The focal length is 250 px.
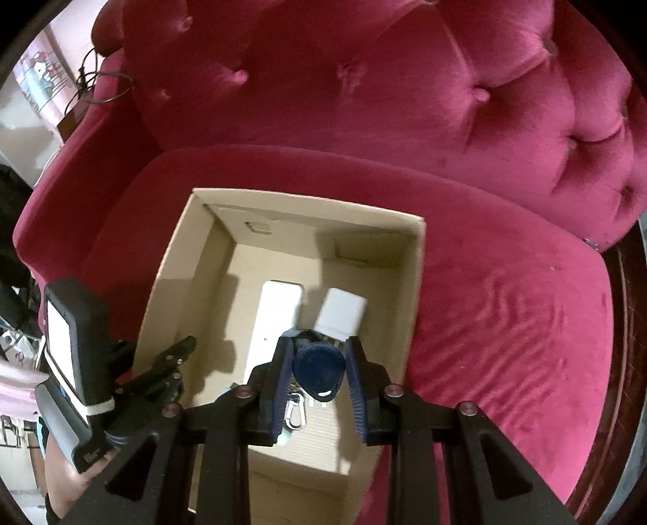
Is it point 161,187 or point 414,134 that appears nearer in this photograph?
point 414,134

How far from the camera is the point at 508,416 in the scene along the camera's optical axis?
0.698 feet

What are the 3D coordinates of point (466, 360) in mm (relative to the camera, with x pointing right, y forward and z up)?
(172, 243, -94)

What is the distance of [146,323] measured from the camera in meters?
0.178

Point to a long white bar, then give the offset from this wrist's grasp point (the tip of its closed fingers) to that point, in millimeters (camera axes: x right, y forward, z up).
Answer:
[275,318], offset (-48, 133, -6)

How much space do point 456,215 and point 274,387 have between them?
330 mm

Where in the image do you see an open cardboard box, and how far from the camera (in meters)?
[170, 282], 0.200 meters

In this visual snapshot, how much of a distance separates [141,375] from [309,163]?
361 millimetres

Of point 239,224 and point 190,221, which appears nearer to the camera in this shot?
point 190,221

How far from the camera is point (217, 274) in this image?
28.8 cm

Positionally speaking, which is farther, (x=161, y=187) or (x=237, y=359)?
(x=161, y=187)

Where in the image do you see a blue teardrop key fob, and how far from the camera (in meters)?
[319,371], 0.112 meters

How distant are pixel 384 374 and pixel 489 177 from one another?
372 mm

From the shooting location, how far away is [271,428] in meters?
0.064

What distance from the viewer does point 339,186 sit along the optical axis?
13.33 inches

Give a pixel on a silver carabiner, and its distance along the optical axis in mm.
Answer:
(294, 416), 243 mm

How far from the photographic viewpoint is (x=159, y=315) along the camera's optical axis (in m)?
0.191

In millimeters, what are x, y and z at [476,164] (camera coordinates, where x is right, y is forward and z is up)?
(237, 290, 173)

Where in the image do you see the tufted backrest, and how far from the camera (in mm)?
[404,81], 227 mm

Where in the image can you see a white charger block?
(342, 313)

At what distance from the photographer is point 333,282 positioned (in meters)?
0.287

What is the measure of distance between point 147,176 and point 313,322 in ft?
1.558

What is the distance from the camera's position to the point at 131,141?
14.55 inches
